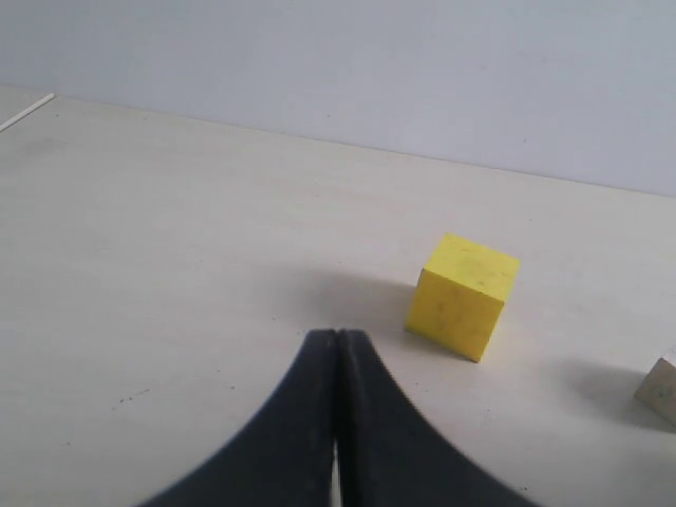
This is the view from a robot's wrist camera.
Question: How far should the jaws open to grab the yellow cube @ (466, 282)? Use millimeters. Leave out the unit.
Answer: 58

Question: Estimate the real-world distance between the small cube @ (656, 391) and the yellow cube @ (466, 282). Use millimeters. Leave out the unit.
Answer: 155

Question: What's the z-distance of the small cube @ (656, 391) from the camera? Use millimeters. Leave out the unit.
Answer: 369

